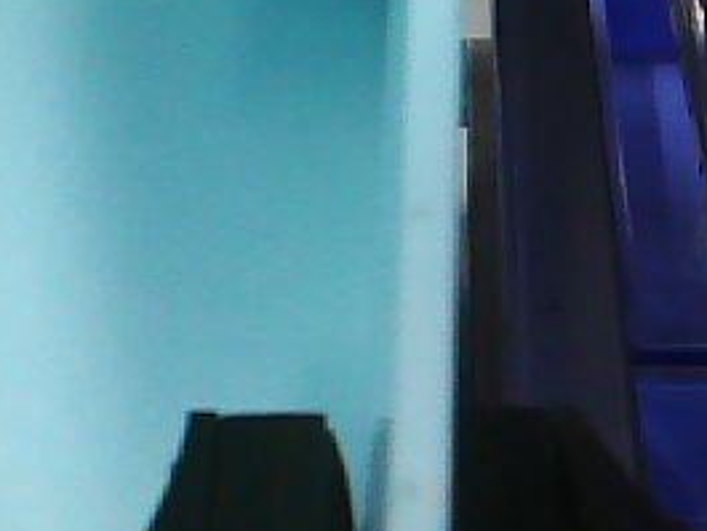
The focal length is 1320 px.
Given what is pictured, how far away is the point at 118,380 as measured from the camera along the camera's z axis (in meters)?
0.21

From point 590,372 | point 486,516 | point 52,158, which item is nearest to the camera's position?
point 486,516

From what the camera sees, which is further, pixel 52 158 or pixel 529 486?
pixel 52 158

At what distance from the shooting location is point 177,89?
0.21 meters

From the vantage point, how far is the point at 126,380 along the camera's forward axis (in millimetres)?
212

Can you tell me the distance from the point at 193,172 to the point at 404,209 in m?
0.12

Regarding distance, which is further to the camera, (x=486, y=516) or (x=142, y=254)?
(x=142, y=254)

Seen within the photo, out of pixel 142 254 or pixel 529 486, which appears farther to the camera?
pixel 142 254

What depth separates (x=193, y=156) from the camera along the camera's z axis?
0.705 feet

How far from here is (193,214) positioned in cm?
21.5

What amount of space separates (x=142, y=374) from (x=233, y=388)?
0.01 meters

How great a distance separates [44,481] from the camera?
208 millimetres

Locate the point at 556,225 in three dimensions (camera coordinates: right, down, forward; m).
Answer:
(0.064, -0.013, 0.418)

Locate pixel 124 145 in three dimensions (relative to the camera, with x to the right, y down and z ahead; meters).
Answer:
(-0.037, -0.019, 0.213)

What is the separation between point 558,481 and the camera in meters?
0.10

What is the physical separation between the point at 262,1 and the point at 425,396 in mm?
139

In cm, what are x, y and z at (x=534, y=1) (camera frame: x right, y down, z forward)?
(7.1, -10.3, 51.1)

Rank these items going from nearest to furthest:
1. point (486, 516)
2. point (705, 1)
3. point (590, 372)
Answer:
1. point (486, 516)
2. point (590, 372)
3. point (705, 1)

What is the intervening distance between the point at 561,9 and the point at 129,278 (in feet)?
1.09

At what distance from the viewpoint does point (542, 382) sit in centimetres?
39.1

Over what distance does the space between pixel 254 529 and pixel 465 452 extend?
0.64 inches

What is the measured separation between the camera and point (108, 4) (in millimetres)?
211
